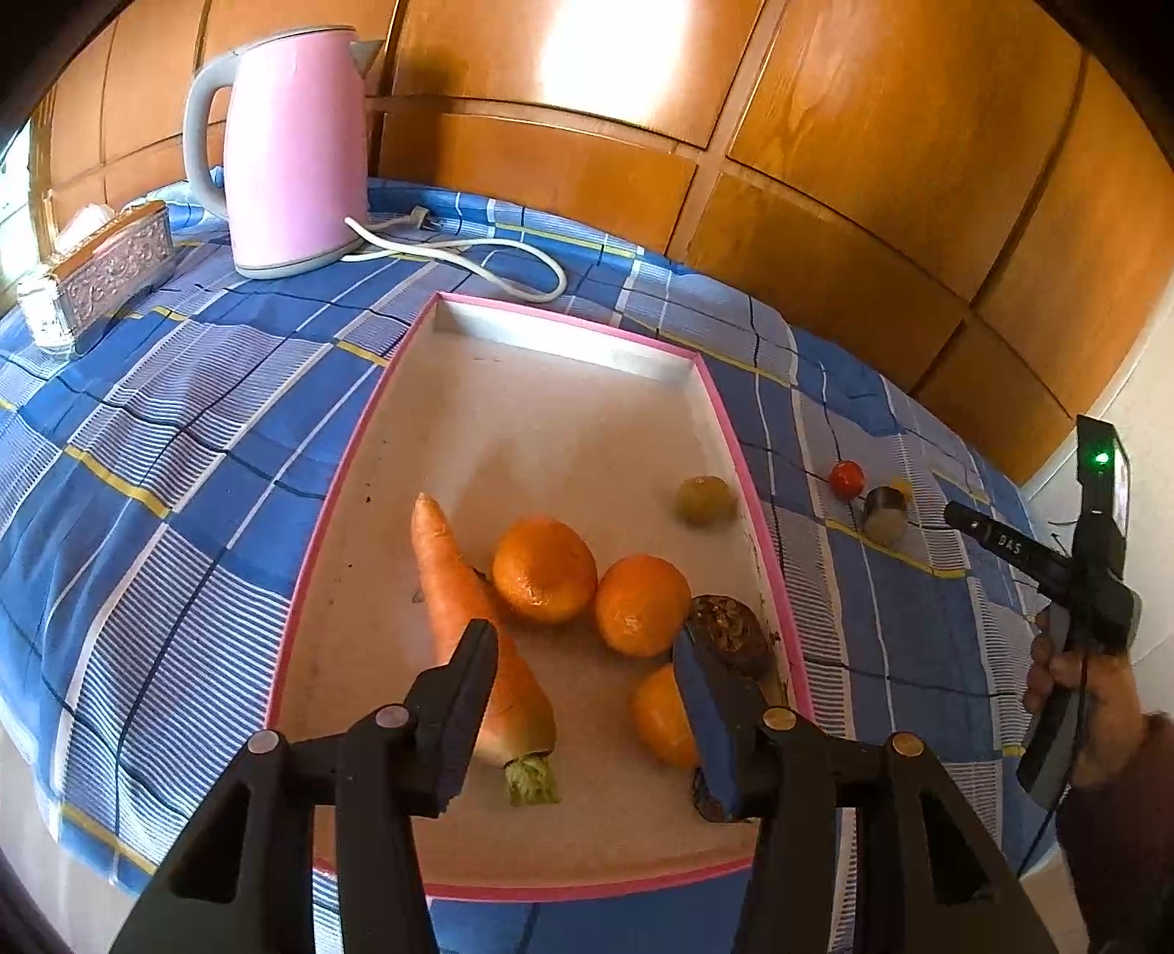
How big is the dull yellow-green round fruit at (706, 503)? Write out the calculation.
Physical span ~ 2.7 cm
Endpoints: (706, 475), (706, 528)
Apparent span = 528 - 475 = 53 px
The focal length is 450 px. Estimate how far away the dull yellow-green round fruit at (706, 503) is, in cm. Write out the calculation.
Depth = focal length * physical span / apparent span = 450 * 2.7 / 53 = 22.9 cm
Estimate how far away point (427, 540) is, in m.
0.16
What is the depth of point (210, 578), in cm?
14.4
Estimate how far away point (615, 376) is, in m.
0.29
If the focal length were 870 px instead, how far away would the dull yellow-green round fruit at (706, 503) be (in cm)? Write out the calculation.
Depth = focal length * physical span / apparent span = 870 * 2.7 / 53 = 44.3 cm
